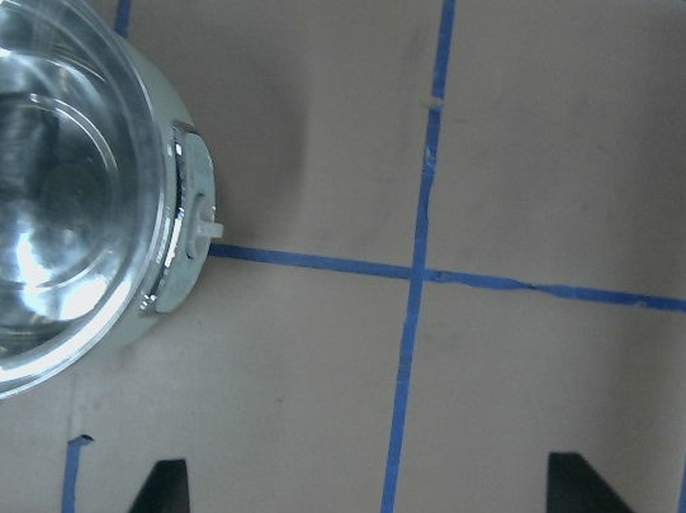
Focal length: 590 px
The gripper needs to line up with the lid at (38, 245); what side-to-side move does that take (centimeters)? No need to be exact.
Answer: 20 centimeters to the left.
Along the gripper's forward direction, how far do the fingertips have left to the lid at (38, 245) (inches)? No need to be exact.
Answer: About 10 inches.
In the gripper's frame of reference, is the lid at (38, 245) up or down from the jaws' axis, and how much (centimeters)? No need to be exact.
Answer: 4 centimeters up.
